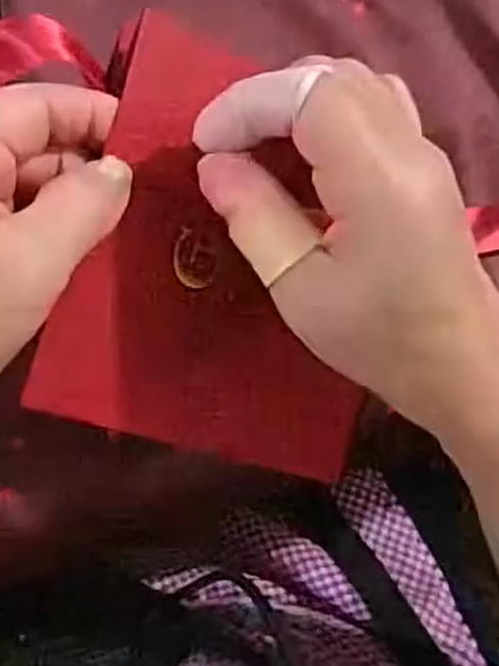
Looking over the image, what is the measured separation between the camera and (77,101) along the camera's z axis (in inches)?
9.19

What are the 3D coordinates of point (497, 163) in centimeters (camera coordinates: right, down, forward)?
(10.4, -7.3, 34.2)

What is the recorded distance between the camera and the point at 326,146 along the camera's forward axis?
22.2cm

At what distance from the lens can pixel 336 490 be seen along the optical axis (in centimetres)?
52.2

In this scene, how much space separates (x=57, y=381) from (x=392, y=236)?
0.387 feet

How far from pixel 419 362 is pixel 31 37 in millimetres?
157

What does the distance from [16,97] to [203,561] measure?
35.4 centimetres

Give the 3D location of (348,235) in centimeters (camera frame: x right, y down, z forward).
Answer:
(2.8, -2.9, 23.0)

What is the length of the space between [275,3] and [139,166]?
0.413 ft

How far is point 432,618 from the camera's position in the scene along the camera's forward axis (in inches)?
19.20

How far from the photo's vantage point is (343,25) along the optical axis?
0.33 m

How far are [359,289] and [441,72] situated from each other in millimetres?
154

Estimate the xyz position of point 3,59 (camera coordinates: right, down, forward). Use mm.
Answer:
(-77, -85, 230)

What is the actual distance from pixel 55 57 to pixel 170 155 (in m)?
0.05

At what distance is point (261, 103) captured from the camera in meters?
0.23

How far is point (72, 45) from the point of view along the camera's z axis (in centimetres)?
24.1

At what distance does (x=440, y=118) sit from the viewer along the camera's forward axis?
0.34 m

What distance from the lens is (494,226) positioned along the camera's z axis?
0.32 m
